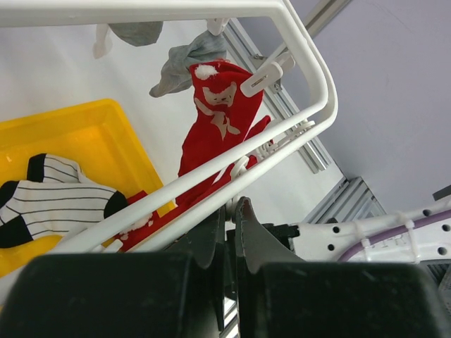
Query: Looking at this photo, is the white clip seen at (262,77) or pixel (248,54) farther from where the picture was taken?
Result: Pixel (248,54).
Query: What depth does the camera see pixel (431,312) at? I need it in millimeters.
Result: About 30 millimeters.
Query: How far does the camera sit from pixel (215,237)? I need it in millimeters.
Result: About 91 millimeters.
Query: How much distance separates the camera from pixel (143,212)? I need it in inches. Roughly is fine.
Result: About 4 inches.
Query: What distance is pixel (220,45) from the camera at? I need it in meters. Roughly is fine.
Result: About 0.25 meters.
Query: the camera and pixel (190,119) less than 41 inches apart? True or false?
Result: True.
